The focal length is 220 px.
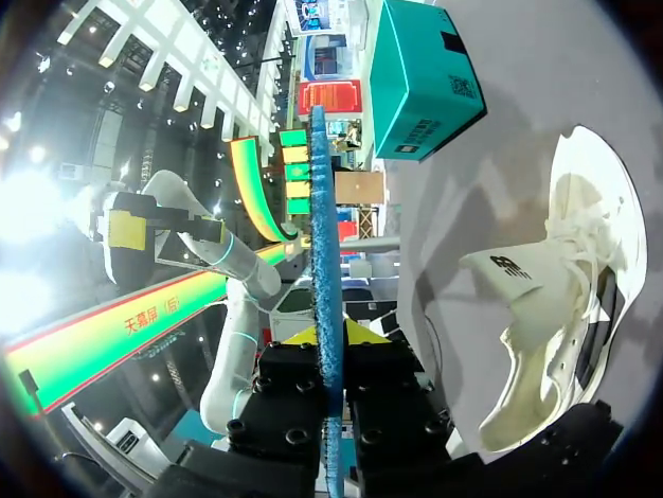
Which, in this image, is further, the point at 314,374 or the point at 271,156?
the point at 271,156

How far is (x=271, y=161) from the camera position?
7.32 m

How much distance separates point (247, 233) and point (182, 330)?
420.0 centimetres

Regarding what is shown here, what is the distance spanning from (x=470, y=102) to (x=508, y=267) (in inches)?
12.73

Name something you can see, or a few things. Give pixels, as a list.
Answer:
- shoe (565,303)
- insole (320,303)

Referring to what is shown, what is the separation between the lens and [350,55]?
538.7cm

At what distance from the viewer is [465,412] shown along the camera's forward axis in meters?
0.29

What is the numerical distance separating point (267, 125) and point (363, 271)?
636.9 centimetres

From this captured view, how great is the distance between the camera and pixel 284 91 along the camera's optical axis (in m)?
7.05

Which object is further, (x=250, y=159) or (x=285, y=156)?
(x=285, y=156)

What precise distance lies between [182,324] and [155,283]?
148.5 centimetres

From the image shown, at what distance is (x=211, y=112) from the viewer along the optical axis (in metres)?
5.15

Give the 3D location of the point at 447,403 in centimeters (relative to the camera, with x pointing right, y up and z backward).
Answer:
(26.4, -36.2, -37.8)

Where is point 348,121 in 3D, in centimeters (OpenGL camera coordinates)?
(56.1, 420.7, -657.2)

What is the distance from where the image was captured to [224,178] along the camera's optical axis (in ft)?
21.70

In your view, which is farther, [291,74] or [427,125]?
[291,74]

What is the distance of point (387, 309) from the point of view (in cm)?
251.5

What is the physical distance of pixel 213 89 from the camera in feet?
16.08
